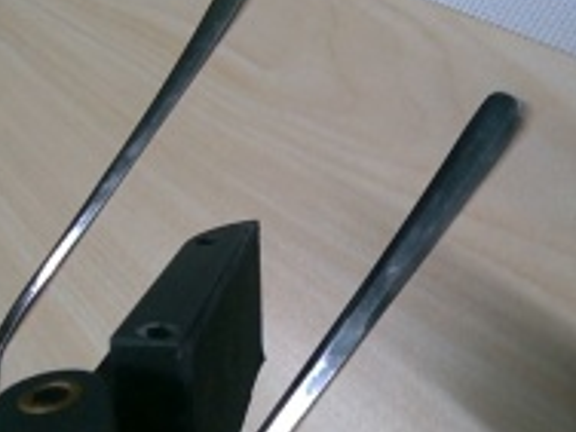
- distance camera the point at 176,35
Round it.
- 0.21 m
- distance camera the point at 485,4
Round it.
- 0.16 m
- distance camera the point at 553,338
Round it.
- 0.12 m
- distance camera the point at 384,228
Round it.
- 0.15 m
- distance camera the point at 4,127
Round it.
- 0.25 m
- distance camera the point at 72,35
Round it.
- 0.25 m
